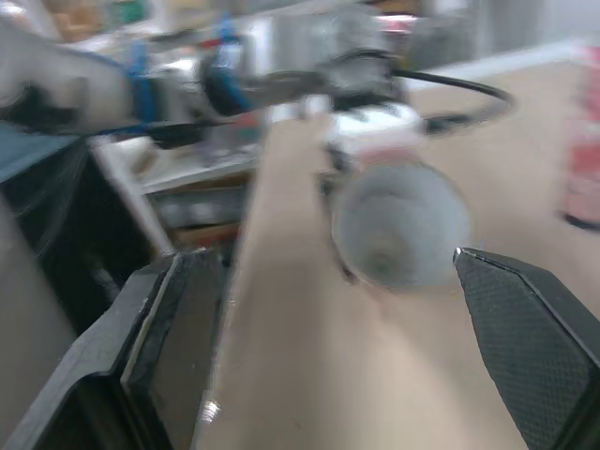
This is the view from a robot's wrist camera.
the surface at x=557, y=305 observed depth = 66 millimeters.
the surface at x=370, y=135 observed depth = 217 millimeters.
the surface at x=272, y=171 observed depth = 535 millimeters.
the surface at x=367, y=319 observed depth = 282 millimeters.
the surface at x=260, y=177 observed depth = 527 millimeters.
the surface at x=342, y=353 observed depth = 262 millimeters.
